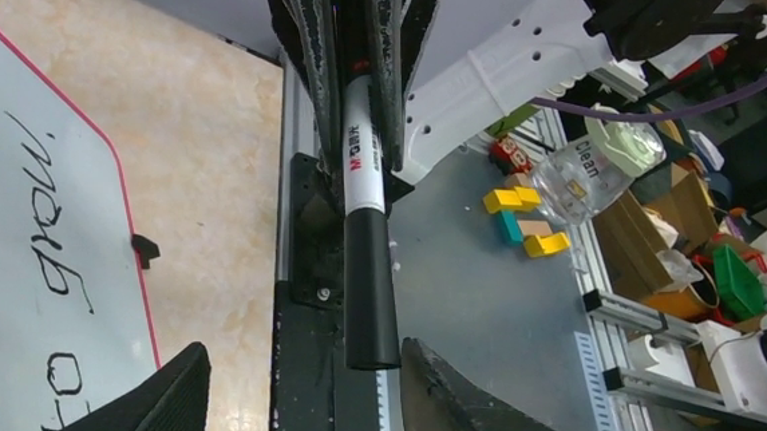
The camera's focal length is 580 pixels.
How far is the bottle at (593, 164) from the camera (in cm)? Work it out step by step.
Physical size ~ 10.6 cm
Edges: (574, 141), (619, 196)
Size in pixels = sqrt((619 - 574)**2 + (196 - 141)**2) = 71 px
Depth = focal length * physical size / size in pixels = 580 * 10.6 / 71 = 86.6 cm
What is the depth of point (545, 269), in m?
0.859
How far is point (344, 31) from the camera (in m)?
0.159
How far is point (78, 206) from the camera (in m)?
0.418
